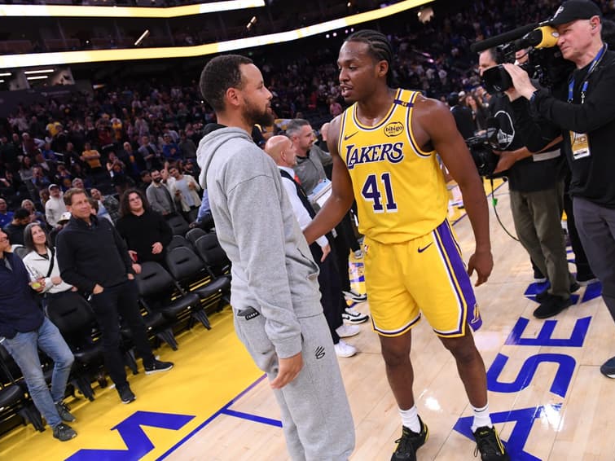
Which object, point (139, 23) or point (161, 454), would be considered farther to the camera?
point (139, 23)

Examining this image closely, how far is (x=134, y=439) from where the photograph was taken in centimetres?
323

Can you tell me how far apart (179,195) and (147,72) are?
18048mm

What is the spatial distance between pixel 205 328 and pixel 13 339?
189 centimetres

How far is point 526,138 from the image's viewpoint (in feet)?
8.86

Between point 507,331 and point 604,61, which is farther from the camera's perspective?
point 507,331

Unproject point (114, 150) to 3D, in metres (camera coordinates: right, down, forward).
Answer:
(-5.10, -2.12, 12.59)

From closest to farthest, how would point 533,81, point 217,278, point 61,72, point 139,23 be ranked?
point 533,81
point 217,278
point 61,72
point 139,23

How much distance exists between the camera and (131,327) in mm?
4138

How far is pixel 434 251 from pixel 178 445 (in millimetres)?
2094

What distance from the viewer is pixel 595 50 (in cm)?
209

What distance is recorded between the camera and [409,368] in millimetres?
2240

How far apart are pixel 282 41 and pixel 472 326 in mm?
24218

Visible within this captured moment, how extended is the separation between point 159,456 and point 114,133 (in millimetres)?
12606

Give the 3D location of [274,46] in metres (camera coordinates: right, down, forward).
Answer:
(-1.82, -10.28, 26.71)

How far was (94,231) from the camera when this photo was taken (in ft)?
12.7

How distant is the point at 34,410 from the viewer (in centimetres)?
376

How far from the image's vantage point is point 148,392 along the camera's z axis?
390cm

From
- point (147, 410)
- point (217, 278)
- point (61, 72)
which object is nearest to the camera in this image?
point (147, 410)

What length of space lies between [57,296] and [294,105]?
16867mm

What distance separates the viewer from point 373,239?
2.15m

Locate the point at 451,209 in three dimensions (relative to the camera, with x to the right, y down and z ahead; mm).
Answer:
(2127, -307, 7114)
